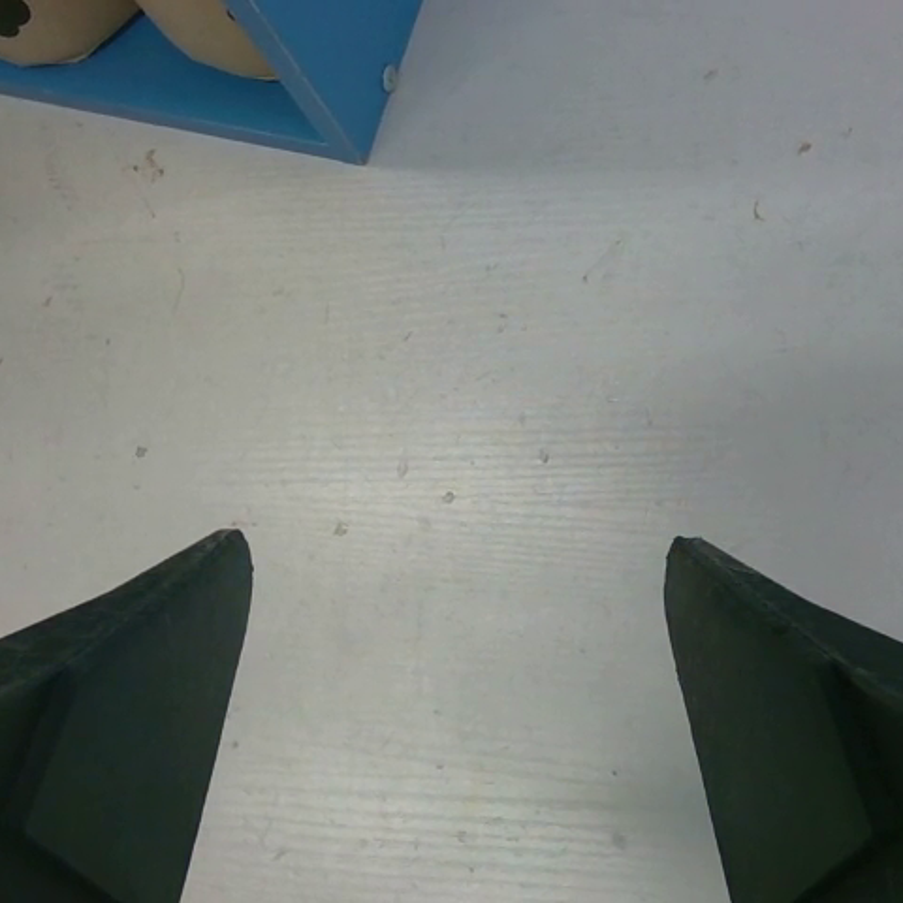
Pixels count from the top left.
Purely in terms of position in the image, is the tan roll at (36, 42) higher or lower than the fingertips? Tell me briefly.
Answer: The tan roll at (36, 42) is higher in the image.
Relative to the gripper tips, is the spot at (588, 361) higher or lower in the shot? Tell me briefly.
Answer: In the shot, the spot at (588, 361) appears higher than the gripper tips.
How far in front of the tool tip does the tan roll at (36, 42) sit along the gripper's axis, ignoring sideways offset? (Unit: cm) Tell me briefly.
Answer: Close to 26.7 cm.
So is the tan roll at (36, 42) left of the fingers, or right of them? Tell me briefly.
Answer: For the tan roll at (36, 42), it's left.
